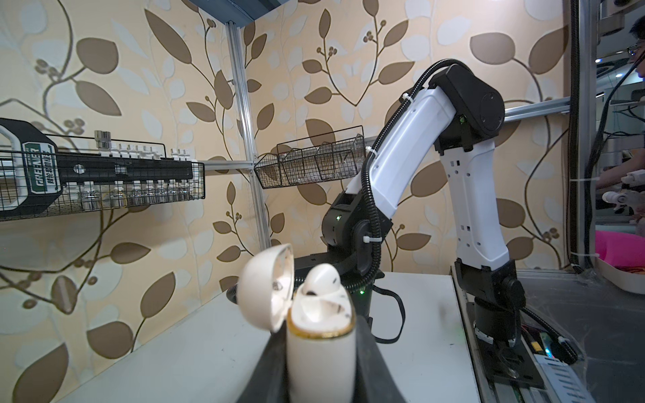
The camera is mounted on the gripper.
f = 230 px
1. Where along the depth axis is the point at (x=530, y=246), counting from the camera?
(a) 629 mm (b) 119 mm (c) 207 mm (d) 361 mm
a
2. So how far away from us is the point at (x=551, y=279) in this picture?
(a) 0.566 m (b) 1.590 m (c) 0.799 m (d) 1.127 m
a
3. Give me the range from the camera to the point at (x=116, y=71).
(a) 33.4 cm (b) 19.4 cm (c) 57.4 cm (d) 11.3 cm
c
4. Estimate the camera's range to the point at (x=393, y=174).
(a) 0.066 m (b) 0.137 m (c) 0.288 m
c
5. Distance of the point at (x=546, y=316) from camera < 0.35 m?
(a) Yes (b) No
b
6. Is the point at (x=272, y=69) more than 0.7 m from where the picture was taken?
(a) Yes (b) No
a
